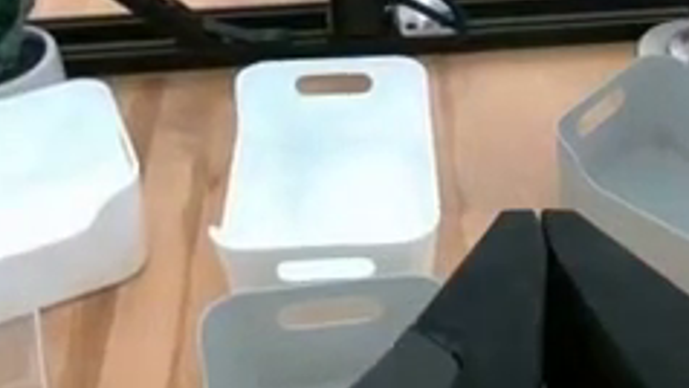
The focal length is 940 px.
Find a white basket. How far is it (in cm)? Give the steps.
Pixel: (334, 180)
Endpoints: (231, 179), (436, 163)
Size in the image = sqrt((436 - 231)^2 + (179 - 163)^2) = 206 px
True size ≈ 13.1 cm
Distance from the camera = focal length * true size / size in the image = 940 * 13.1 / 206 = 59.8 cm
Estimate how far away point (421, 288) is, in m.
0.51
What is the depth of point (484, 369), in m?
0.07
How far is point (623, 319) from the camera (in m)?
0.08
